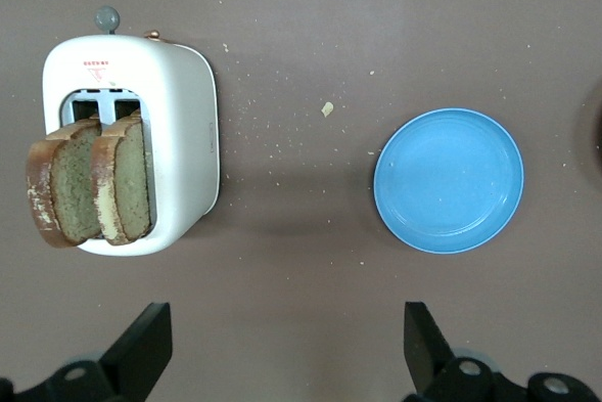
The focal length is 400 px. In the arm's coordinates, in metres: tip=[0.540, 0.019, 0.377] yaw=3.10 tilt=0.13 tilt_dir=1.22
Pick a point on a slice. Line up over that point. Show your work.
Slice: at (59, 192)
Going straight down, the gripper lands at: (317, 148)
Gap right in the image: about -0.206 m
Gap up in the image: about 0.006 m (measured parallel to the ground, though from here the point appears below the landing spot)
Image right, in the arm's axes = (cos(yaw), sin(yaw)) = (cos(3.10), sin(3.10)) = (-0.999, 0.042)
Image up, in the arm's axes = (-sin(yaw), cos(yaw)) = (-0.042, -0.999)
Move = gap right * image right + gap up * image up = -0.206 * (-0.999, 0.042) + 0.006 * (-0.042, -0.999) = (0.206, -0.015) m
New position = tip + move = (0.540, 0.019) + (0.206, -0.015) = (0.746, 0.004) m
Distance to move = sqrt(0.206^2 + (-0.015)^2) = 0.207 m
Lined up to begin with (within 0.02 m)? 0.207 >= 0.02, so no
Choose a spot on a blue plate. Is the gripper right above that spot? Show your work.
Blue plate: at (450, 171)
Going straight down, the gripper lands at: (317, 148)
Gap right in the image: about 0.181 m
Gap up in the image: about -0.035 m
Image right, in the arm's axes = (cos(yaw), sin(yaw)) = (cos(3.10), sin(3.10)) = (-0.999, 0.042)
Image up, in the arm's axes = (-sin(yaw), cos(yaw)) = (-0.042, -0.999)
Move = gap right * image right + gap up * image up = 0.181 * (-0.999, 0.042) + (-0.035) * (-0.042, -0.999) = (-0.179, 0.043) m
New position = tip + move = (0.540, 0.019) + (-0.179, 0.043) = (0.361, 0.062) m
Distance to move = sqrt((-0.179)^2 + 0.043^2) = 0.184 m
Lined up (within 0.02 m)? 0.184 >= 0.02, so no
